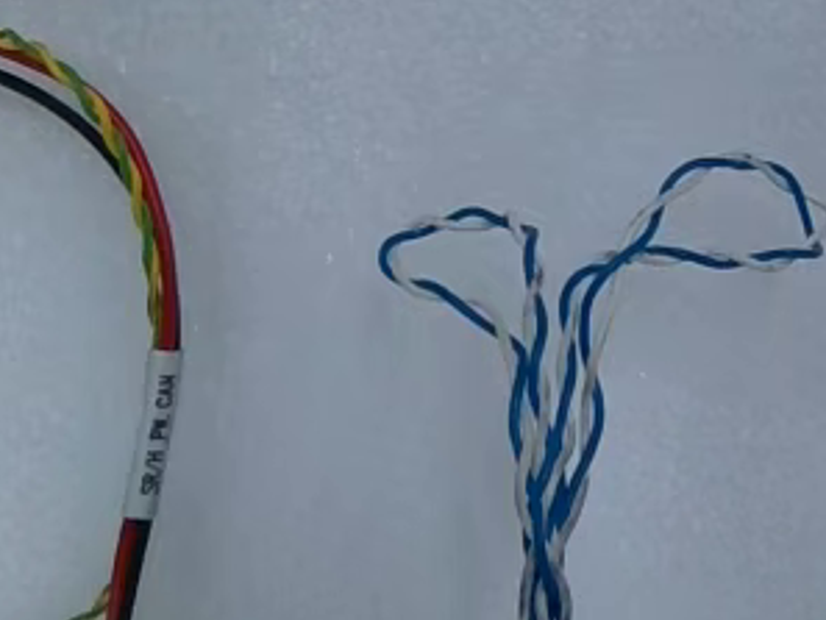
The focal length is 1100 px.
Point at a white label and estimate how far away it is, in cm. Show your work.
Position in the image: (165, 373)
Opposite edges: (139, 521), (168, 354)
Apparent size = sqrt((168 - 139)**2 + (521 - 354)**2) = 169 px
Actual size ~ 2.4 cm
Depth = focal length * actual size / apparent size = 1100 * 2.4 / 169 = 15.6 cm
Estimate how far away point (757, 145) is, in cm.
15.3
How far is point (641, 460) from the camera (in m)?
0.156
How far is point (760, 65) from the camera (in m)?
0.152
